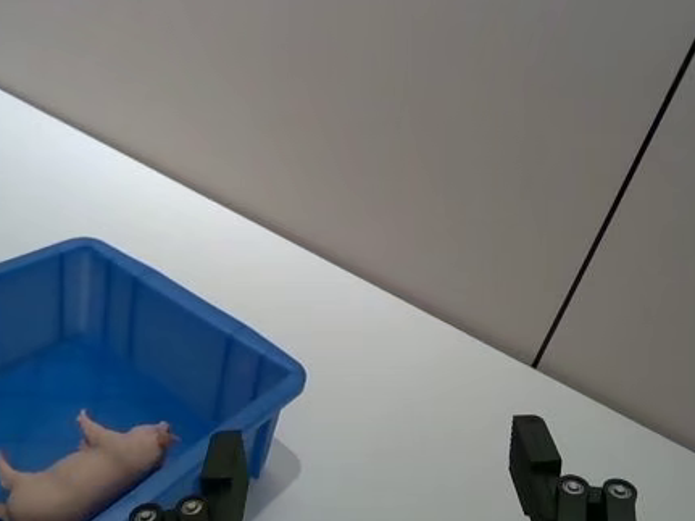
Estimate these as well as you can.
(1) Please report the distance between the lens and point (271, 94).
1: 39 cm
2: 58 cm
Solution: 2
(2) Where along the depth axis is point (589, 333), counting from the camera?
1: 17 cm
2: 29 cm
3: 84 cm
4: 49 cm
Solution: 4
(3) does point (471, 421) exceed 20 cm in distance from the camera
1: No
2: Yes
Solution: 2
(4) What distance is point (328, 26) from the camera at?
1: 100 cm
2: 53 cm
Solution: 2
